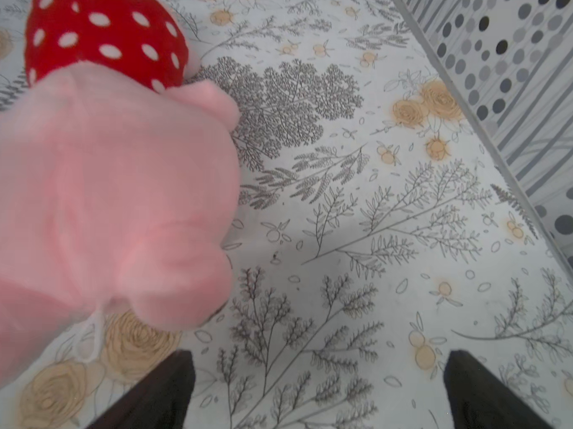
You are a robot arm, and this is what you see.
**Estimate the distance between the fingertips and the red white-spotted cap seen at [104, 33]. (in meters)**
0.17 meters.

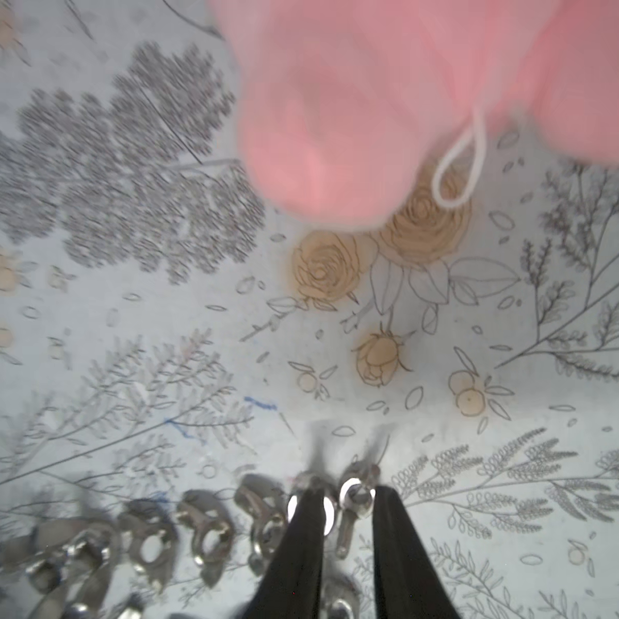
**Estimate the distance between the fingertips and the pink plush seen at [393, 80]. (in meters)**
0.09 meters.

